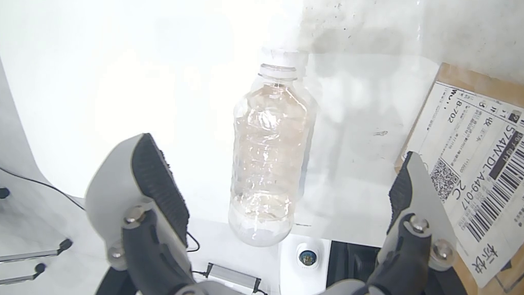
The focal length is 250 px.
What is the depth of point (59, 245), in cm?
133.3
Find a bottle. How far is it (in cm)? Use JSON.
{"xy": [272, 123], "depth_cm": 19.6}
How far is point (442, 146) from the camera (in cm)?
17.0
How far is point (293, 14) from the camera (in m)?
0.204
